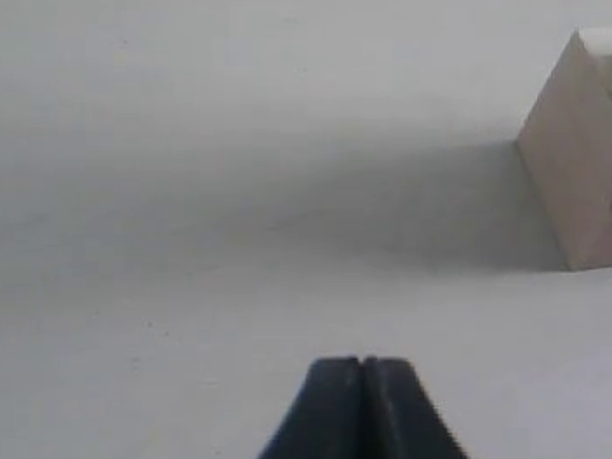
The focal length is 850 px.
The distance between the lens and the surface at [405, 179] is 413 millimetres.
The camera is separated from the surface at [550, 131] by 404 millimetres.
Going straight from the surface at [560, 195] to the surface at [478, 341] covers 85 millimetres.
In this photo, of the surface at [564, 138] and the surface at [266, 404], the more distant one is the surface at [564, 138].
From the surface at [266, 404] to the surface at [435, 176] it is 145 millimetres.
